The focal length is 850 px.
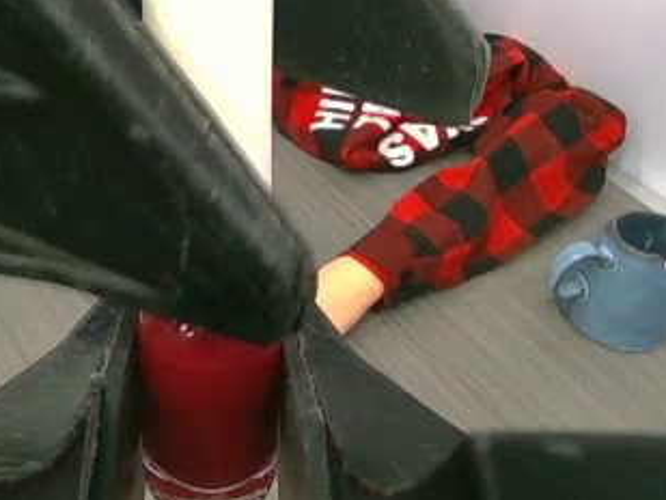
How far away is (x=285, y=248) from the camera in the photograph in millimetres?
90

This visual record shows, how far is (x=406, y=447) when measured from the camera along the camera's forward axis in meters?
0.079

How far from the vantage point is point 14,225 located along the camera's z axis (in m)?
0.097

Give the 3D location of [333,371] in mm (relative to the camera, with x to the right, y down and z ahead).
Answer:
(0, 14, 102)

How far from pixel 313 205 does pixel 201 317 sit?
66.8 cm

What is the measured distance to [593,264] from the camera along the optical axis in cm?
65.3

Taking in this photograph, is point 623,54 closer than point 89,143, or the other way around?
point 89,143

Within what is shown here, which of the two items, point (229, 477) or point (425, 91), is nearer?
point (229, 477)

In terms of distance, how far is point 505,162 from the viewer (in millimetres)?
745

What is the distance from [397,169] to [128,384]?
0.710 meters

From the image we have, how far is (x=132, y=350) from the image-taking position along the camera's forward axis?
0.362 ft

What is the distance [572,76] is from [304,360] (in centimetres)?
80.2

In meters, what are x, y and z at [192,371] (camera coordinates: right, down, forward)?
(-0.018, 0.015, 0.107)

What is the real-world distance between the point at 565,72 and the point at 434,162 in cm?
16.8

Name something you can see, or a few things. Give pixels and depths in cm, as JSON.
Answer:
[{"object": "small red polish bottle", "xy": [210, 419], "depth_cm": 11.0}, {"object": "small blue jug", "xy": [628, 279], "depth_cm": 64.4}]

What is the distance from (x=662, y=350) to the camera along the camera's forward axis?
68.6cm

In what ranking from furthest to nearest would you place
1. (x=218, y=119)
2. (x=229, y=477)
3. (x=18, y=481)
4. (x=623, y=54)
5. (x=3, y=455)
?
(x=623, y=54), (x=229, y=477), (x=218, y=119), (x=3, y=455), (x=18, y=481)

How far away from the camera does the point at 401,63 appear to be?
14.4 cm
